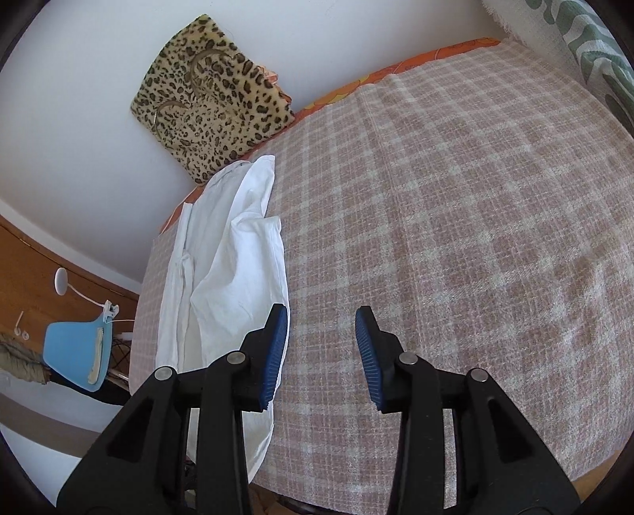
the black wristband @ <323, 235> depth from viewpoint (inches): not found
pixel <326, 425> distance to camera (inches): 6.7
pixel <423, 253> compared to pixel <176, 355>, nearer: pixel <423, 253>
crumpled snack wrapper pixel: crumpled snack wrapper not found
